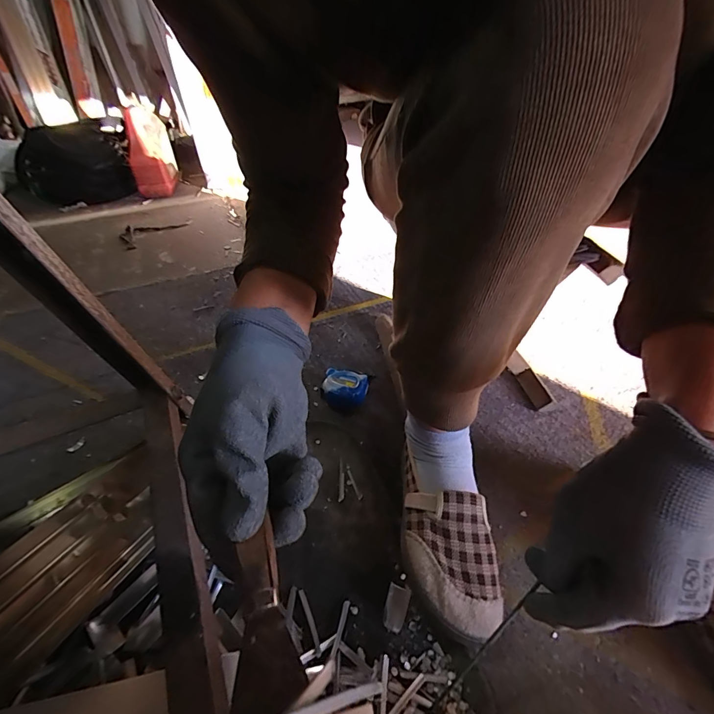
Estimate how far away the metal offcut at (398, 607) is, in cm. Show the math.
Endpoints: (401, 584), (390, 632)
Physical span ≈ 5.1 cm
Apparent span = √((401 - 390)² + (632 - 584)²) = 49 px
Focal length ≈ 380 px
Distance from the camera = focal length × physical span / apparent span = 380 × 5.1 / 49 = 39.6 cm
